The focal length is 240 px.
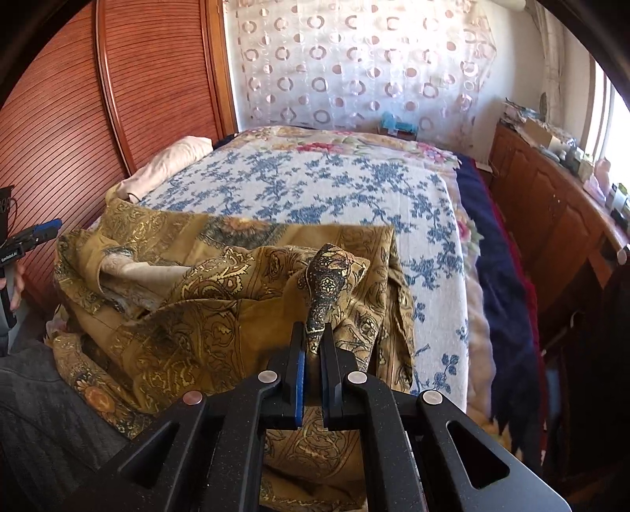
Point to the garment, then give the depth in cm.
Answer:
[236,307], 14.5 cm

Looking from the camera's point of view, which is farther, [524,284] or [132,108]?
[132,108]

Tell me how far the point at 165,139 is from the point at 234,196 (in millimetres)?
954

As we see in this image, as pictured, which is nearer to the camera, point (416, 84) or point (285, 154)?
point (285, 154)

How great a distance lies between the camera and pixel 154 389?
15.3 cm

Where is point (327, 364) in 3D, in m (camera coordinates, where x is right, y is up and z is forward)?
(0.005, -0.035, 0.084)

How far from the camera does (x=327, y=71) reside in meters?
1.521

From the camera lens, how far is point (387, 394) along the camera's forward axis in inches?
2.62

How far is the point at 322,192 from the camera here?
350mm

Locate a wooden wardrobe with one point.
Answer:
(118, 87)

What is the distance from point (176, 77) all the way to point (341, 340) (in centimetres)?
136.8

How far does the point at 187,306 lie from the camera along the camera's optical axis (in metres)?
0.152

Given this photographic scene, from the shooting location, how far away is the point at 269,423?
6.4cm

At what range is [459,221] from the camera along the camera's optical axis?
2.295 ft

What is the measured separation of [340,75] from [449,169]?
1275 millimetres

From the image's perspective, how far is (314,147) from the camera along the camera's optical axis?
3.795 feet

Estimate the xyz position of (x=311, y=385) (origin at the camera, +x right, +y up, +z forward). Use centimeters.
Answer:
(-0.1, -4.6, 8.8)

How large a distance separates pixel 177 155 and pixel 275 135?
3.345 feet

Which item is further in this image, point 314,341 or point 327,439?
point 327,439
